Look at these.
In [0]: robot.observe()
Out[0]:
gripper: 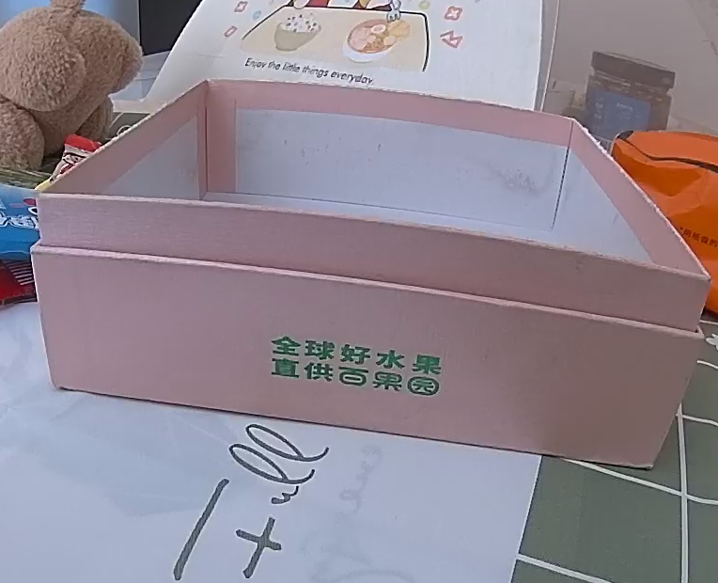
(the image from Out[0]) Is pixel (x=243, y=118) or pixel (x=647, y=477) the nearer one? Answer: Pixel (x=647, y=477) is closer to the camera.
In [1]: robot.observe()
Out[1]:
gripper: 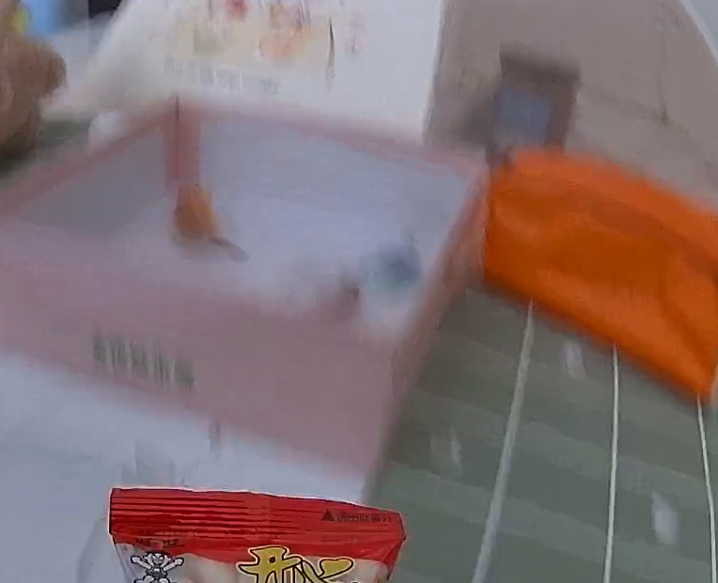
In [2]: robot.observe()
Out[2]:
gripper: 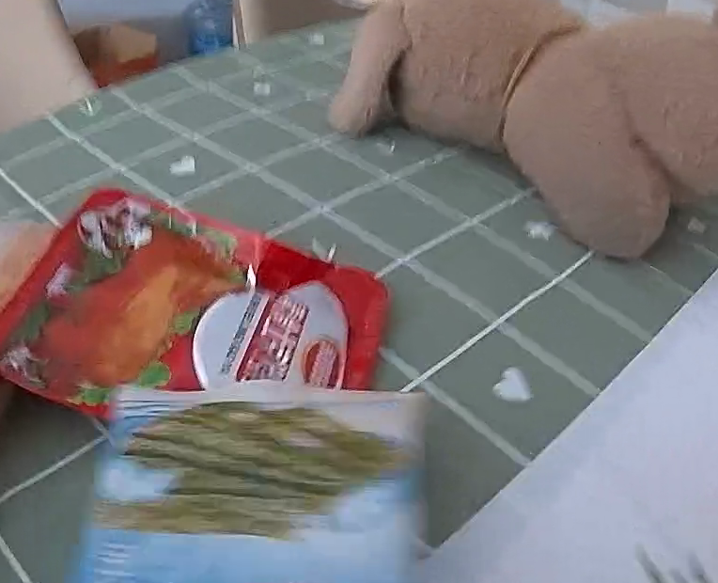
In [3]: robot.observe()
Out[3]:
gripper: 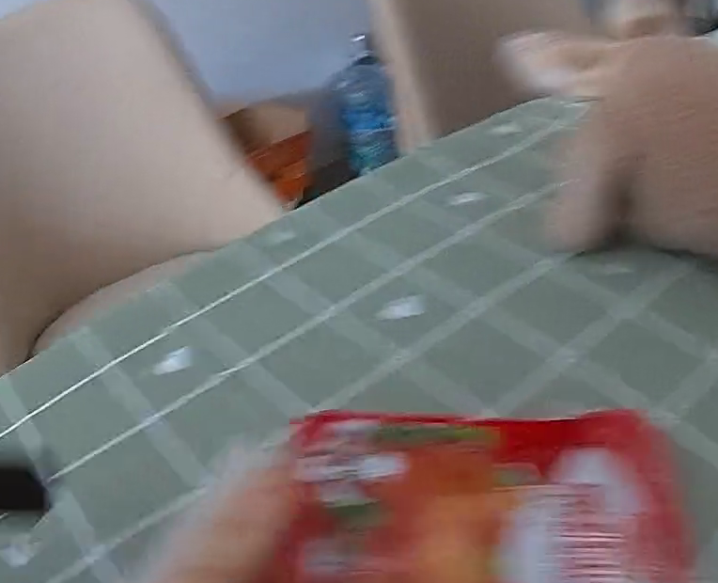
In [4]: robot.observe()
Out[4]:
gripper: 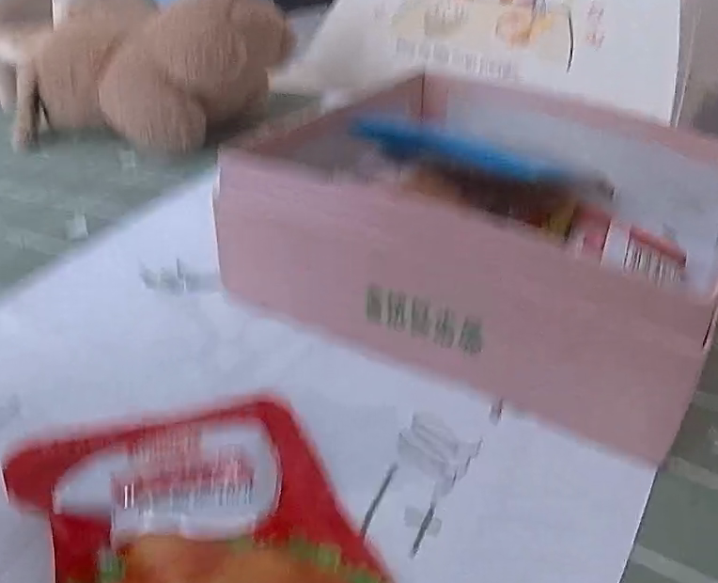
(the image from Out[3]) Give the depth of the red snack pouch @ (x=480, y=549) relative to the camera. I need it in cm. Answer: About 17.5cm.
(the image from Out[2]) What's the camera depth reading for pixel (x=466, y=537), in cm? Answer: Its depth is about 19.8cm.
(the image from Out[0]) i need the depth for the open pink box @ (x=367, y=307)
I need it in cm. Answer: Maybe 19.3cm.
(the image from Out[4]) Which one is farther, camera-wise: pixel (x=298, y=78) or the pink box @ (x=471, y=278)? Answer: Pixel (x=298, y=78) lies farther out.
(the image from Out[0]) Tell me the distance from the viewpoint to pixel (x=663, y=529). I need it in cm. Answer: Its depth is about 18.5cm.
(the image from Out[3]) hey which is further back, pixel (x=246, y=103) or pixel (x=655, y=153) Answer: Pixel (x=246, y=103) is farther.
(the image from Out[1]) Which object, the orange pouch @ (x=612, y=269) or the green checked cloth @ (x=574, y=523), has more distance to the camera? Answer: The orange pouch, by depth.
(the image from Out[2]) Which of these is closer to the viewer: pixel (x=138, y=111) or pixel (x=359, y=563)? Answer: It's pixel (x=359, y=563).
